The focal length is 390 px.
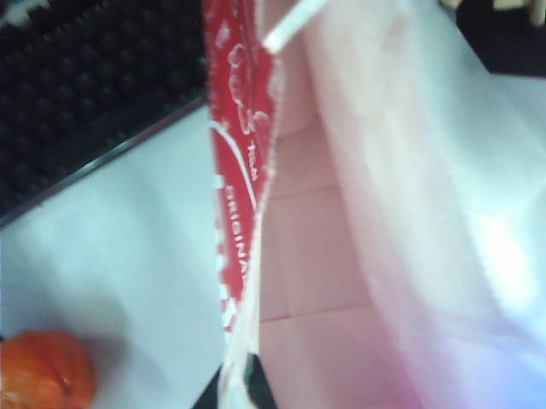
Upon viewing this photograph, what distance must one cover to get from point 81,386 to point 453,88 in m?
0.387

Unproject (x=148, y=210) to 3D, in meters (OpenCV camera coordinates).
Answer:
(-0.115, 0.005, 0.338)

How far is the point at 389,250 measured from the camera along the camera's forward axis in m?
0.330

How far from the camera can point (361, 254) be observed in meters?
0.331

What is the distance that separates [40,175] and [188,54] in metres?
0.157

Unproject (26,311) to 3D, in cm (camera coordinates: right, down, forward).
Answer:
(-21.0, 8.8, 32.1)

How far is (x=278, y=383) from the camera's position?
306 mm

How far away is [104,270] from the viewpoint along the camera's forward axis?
0.328 m

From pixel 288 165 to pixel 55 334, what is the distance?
22.0 cm

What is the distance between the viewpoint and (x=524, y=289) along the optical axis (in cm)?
32.3

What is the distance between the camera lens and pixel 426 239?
331 mm

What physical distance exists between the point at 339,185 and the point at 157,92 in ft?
0.571

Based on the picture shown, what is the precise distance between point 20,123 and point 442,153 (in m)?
0.358

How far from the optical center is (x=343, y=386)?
309 mm

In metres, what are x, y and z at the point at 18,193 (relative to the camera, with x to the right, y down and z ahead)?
(-0.212, -0.009, 0.315)

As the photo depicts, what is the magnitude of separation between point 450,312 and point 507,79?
223 millimetres

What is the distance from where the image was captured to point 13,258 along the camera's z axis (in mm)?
330

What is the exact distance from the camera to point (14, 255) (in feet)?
1.084
